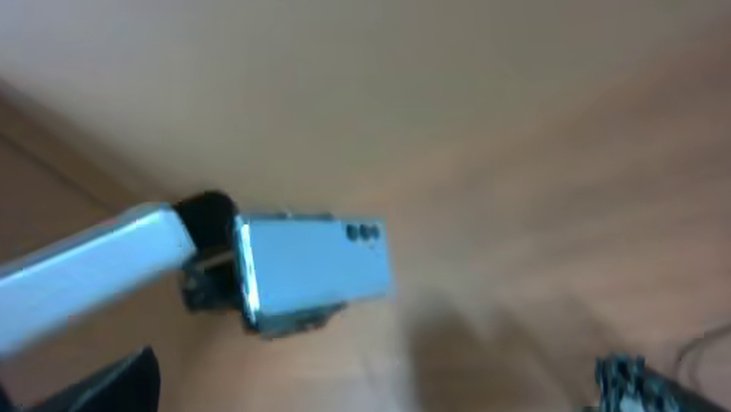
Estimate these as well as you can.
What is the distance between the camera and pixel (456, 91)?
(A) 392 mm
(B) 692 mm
(B) 692 mm
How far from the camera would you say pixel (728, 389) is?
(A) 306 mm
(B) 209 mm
(A) 306 mm
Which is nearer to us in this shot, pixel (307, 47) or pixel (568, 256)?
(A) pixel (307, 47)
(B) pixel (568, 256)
(B) pixel (568, 256)
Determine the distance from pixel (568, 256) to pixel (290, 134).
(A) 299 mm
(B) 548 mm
(B) 548 mm
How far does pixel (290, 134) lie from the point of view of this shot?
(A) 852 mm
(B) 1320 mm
(A) 852 mm
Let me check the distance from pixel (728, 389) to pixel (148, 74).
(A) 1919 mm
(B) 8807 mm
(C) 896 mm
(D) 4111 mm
(C) 896 mm
